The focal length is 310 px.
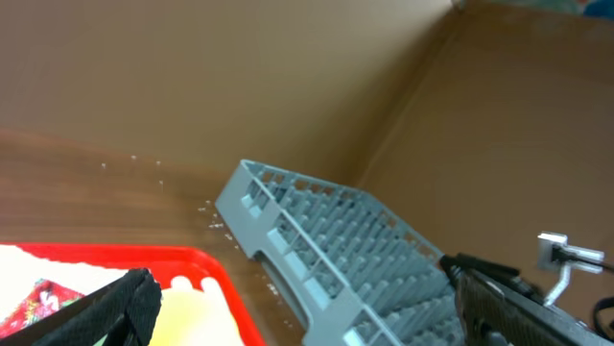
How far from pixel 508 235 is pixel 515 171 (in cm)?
15.8

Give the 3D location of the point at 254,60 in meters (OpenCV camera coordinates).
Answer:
(-0.111, -0.238, 0.654)

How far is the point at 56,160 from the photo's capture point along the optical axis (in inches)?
18.09

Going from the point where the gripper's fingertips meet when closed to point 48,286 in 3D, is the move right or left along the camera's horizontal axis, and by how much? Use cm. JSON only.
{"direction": "left", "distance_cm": 21.8}

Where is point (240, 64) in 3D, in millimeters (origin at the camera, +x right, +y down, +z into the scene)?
(-139, -224, 642)

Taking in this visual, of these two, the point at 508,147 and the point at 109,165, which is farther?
the point at 508,147

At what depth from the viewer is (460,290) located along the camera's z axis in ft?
0.30

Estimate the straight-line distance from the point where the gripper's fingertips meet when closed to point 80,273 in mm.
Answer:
326

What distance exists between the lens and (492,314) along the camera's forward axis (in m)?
0.08

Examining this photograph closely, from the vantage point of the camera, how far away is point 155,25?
515 mm

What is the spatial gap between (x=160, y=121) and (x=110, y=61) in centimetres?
13.7

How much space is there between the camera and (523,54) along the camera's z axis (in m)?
0.80

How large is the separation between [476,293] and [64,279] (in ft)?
1.19

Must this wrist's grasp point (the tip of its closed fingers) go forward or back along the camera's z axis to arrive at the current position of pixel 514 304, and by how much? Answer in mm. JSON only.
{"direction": "back", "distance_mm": 26}

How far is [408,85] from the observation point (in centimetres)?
101.1

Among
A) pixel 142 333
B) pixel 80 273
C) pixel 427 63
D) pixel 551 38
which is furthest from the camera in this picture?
pixel 427 63

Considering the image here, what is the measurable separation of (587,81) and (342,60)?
566mm

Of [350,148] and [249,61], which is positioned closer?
[249,61]

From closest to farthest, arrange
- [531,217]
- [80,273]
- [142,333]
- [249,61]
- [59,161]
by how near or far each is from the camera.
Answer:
1. [142,333]
2. [80,273]
3. [59,161]
4. [249,61]
5. [531,217]

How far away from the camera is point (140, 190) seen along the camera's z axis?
507 millimetres

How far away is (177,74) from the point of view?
0.58m

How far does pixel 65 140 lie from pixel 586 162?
103.0cm

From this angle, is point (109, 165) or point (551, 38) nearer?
point (109, 165)

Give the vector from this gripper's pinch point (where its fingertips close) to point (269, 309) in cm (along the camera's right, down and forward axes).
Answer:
(-5.2, 15.3, 33.0)

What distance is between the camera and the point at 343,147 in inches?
39.36

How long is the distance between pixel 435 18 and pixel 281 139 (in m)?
0.59

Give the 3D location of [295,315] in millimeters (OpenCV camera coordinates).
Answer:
(-17, 202, 441)
